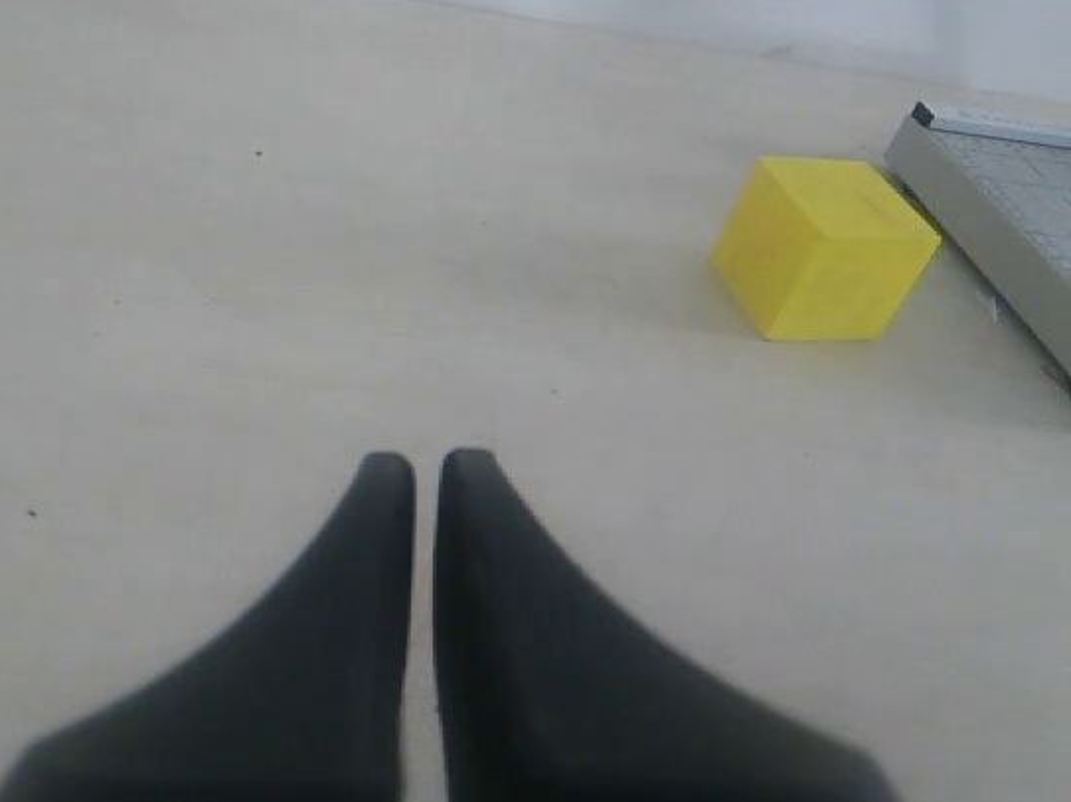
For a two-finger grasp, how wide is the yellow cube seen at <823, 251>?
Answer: 83mm.
